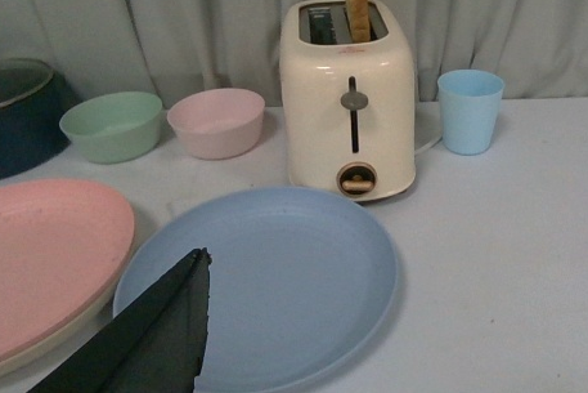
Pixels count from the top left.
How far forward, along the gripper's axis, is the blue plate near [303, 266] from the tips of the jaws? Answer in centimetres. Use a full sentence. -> Counting only the direction the gripper points, the blue plate near [303, 266] is ahead of the jaw tips by 26.2cm.
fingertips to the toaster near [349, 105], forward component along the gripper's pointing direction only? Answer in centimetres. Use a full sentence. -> Along where the gripper points, the separation between its tips and the toaster near [349, 105] is 33.1cm.
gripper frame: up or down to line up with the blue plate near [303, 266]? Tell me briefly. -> It's down in the gripper's frame.
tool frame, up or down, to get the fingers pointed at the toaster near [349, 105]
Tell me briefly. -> It's down in the gripper's frame.
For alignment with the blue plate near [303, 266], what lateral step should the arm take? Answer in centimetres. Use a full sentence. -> The side-to-side move that centers the gripper on the blue plate near [303, 266] is 5.7cm left.
